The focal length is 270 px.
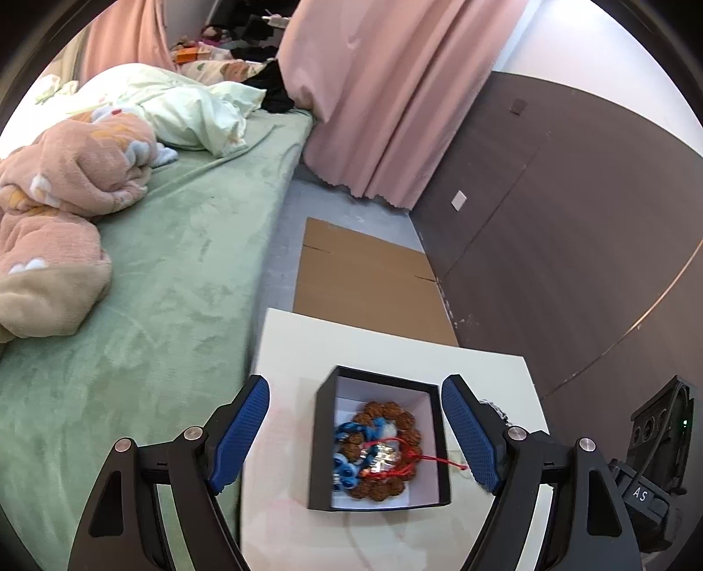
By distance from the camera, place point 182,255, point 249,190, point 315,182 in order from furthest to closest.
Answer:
point 315,182 → point 249,190 → point 182,255

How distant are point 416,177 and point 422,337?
0.999 meters

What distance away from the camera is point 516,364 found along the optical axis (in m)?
0.404

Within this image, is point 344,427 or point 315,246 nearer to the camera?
point 344,427

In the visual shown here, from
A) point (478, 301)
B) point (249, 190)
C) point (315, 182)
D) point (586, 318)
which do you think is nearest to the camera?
point (249, 190)

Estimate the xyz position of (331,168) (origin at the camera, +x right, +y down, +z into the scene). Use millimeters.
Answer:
(-127, -803, 1431)

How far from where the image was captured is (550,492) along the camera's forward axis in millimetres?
248

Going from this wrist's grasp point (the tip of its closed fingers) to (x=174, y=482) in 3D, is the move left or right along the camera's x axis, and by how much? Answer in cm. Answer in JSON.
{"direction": "left", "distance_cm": 4.8}

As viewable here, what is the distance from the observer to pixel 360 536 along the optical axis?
0.171 m

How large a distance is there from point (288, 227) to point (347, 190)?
2.056ft

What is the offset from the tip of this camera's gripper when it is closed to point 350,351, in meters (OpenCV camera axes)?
(-0.003, 0.017, 0.173)

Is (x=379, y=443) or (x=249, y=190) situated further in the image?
(x=249, y=190)

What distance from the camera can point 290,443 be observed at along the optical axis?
0.210 m

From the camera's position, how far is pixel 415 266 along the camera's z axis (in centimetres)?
133.9

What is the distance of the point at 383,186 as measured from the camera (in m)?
1.523

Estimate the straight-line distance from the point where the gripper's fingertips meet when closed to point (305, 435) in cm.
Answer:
12.9

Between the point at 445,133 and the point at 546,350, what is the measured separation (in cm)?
126.5

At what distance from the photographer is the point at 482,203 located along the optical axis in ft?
3.516

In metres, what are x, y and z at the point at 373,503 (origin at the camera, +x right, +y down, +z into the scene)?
(0.017, 0.175, 0.193)

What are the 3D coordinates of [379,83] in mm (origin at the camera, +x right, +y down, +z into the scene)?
(131, -1134, 1033)

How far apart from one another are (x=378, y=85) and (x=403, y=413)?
1467 millimetres

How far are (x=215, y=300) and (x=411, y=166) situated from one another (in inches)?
57.32

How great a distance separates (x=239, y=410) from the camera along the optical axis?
8.3cm

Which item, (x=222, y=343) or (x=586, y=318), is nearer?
(x=222, y=343)

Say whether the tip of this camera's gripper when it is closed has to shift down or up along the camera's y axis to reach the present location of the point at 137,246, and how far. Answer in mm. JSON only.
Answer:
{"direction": "up", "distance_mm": 112}

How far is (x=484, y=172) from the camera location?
1073 millimetres

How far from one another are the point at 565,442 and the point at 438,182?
4.804 feet
